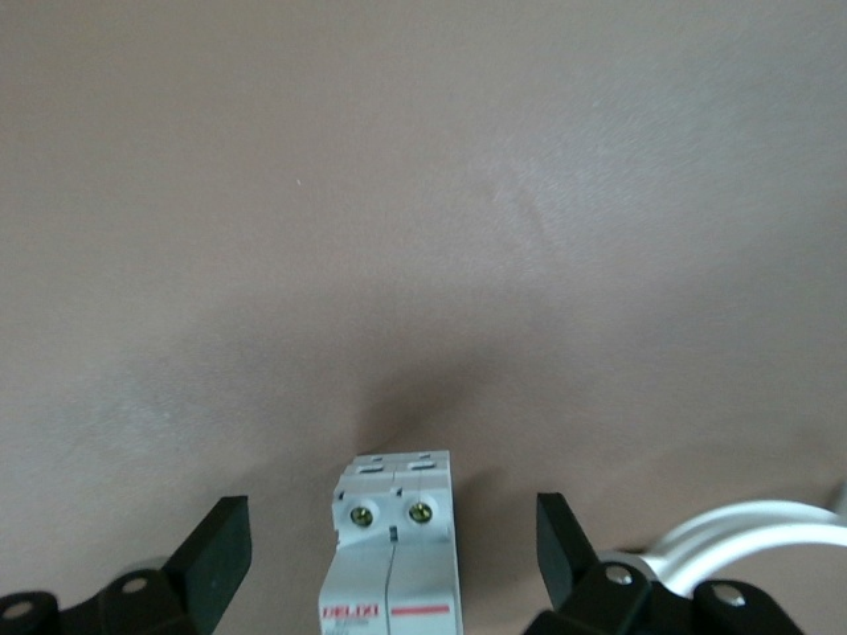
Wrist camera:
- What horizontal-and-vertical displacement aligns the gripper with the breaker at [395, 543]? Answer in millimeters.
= 1 to the right, 7 down
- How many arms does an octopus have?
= Eight arms
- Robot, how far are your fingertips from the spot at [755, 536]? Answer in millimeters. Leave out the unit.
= 130
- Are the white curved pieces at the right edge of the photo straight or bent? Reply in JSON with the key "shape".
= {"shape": "bent"}
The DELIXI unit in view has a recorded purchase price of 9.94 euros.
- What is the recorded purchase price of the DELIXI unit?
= The recorded purchase price is 9.94 euros.
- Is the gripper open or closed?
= It is open
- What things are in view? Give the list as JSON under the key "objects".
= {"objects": ["white circuit breaker", "black gripper fingers", "curved white object", "plain beige-grey surface"]}
